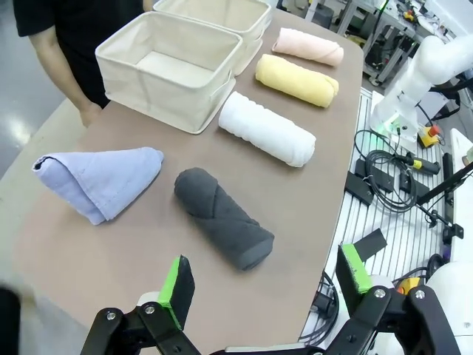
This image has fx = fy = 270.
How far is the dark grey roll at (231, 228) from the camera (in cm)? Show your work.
Actual size ≈ 20.8 cm
Edge pixels: (178, 175), (263, 260)
Size in the image = √((263 − 178)² + (260 − 175)²) = 120 px
Distance from the camera = focal length × actual size / size in the image = 270 × 20.8 / 120 = 46.8 cm
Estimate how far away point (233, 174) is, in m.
0.56
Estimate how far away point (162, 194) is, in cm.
51.4
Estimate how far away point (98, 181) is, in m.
0.39
